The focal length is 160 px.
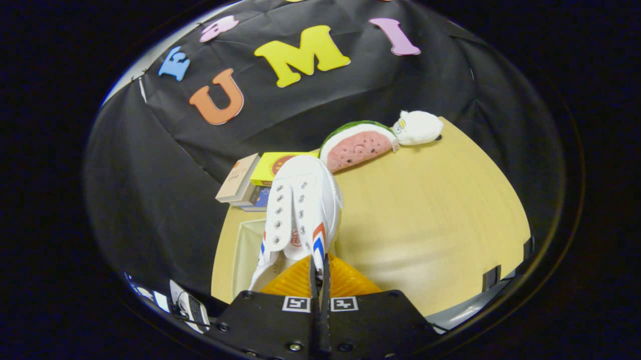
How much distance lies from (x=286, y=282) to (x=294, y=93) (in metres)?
0.81

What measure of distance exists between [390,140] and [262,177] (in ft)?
1.65

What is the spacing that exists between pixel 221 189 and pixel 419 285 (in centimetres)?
82.2

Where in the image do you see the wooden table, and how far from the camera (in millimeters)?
(430, 220), 339 millimeters

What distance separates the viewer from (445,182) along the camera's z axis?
39.0 cm

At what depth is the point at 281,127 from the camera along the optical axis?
2.526 ft

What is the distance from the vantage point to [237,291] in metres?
0.23

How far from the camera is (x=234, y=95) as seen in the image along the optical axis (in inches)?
23.70

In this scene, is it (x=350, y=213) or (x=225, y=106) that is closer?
(x=350, y=213)

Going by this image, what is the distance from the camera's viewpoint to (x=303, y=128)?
2.567 ft

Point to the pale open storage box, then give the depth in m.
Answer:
(245, 250), 0.326 m

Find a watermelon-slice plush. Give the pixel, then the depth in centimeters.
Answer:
[358,145], 52.6 centimeters

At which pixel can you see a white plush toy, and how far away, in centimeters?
(420,127), 46.3 centimeters

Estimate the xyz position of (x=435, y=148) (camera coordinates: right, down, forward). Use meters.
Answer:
(0.418, -0.153, 0.495)

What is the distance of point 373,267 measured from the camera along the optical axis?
32.4cm

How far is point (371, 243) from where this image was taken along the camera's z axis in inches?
14.67

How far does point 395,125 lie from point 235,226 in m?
0.84

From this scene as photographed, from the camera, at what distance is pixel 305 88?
63.0 cm

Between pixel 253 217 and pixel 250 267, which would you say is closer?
pixel 250 267

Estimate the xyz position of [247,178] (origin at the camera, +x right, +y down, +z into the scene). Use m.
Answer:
(-0.324, -0.026, 0.615)

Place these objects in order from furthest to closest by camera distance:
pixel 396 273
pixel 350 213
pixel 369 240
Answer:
pixel 350 213
pixel 369 240
pixel 396 273

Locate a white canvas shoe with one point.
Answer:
(300, 209)
